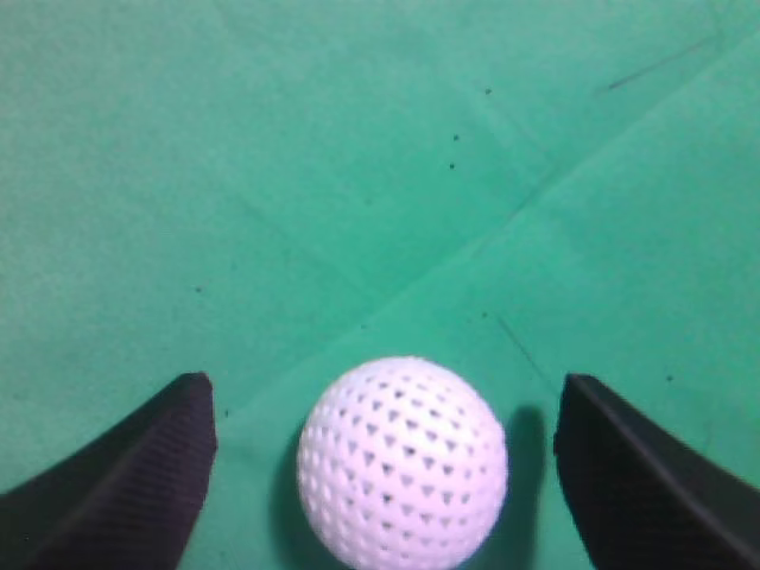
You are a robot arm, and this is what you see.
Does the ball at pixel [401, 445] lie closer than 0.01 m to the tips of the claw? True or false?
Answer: False
